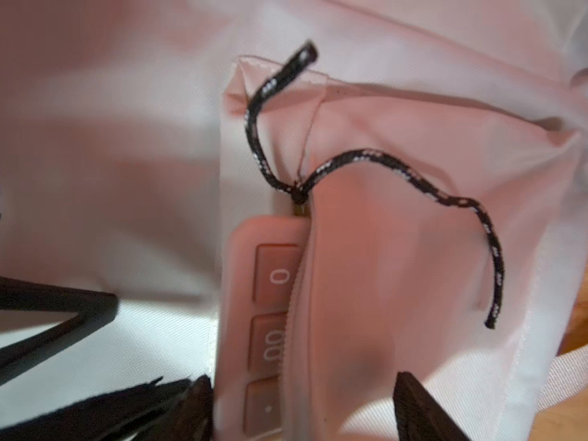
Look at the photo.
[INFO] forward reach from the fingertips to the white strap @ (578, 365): 5.7 cm.
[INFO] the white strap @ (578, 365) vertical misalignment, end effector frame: Down: 6.4 cm.
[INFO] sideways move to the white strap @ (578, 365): Right: 17.9 cm.
